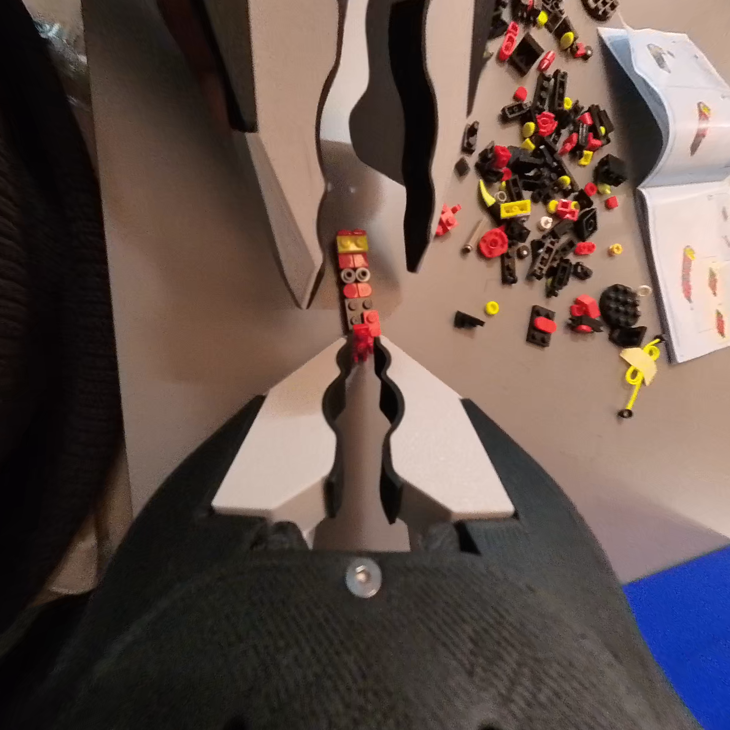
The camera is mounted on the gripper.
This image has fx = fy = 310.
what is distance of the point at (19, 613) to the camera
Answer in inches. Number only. 6
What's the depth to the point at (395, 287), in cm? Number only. 18
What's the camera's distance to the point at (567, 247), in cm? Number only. 20
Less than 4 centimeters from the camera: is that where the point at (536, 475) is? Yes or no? No.
